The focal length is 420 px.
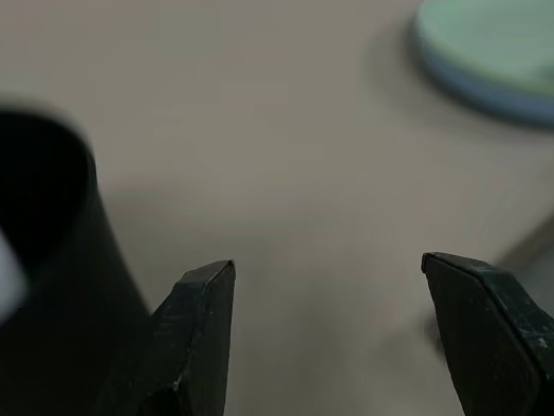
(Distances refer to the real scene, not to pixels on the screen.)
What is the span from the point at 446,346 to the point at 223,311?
0.050m

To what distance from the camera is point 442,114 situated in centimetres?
27.8

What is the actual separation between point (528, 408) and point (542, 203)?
20.0cm

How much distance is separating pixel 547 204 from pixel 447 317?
177 mm

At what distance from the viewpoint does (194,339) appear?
2.57 inches

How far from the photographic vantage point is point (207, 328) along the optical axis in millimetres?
71

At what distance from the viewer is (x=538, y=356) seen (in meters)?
0.060

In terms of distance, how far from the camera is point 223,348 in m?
0.085

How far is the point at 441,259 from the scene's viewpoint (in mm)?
97

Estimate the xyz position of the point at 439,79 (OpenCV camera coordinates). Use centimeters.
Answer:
(11.8, -9.3, 30.3)

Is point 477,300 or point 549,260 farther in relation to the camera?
point 549,260

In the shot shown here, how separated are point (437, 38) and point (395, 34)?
6.0 centimetres

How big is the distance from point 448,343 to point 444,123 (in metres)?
0.215

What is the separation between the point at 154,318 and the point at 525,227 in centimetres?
21.0

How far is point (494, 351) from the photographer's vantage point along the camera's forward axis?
0.225ft

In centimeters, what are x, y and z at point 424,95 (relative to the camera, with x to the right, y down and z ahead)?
(10.4, -7.9, 29.3)

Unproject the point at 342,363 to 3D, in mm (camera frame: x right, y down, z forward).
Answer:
(25, 59, 155)

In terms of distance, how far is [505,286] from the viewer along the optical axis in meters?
0.074

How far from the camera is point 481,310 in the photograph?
7.3 centimetres
